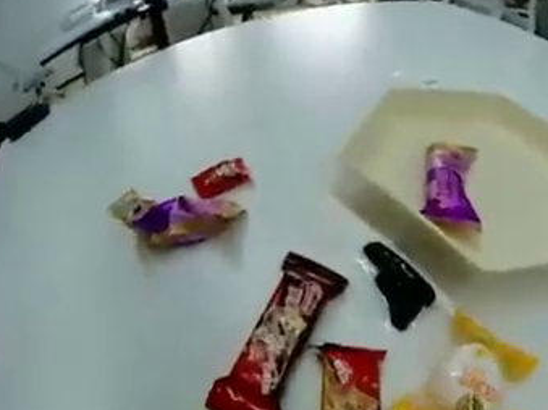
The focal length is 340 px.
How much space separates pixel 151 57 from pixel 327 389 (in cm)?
66.8

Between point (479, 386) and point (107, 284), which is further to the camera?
point (107, 284)

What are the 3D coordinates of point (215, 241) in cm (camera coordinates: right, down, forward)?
(-3.8, 2.2, 21.9)

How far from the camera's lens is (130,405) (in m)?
0.15

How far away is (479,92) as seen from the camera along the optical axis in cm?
26.7

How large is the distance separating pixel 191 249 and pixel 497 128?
0.907ft

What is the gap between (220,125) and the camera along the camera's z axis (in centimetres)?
32.9

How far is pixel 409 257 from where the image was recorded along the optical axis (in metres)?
0.18

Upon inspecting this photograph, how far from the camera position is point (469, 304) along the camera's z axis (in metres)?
0.16

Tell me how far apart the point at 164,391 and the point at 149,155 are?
8.78 inches

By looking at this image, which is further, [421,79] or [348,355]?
[421,79]

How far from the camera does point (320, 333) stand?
16.1 cm

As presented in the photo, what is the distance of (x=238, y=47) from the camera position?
0.53 m

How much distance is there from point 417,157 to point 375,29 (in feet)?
1.37

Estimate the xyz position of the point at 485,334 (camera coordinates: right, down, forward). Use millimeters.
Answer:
(102, 61, 134)

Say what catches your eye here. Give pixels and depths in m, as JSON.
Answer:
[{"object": "purple packet", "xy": [446, 184], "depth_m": 0.197}, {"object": "white table", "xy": [68, 359], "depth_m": 0.174}, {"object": "small red packet", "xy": [220, 176], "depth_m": 0.250}, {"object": "long red packet", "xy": [277, 339], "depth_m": 0.151}]

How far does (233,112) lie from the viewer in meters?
0.34

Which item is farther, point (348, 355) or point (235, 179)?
point (235, 179)
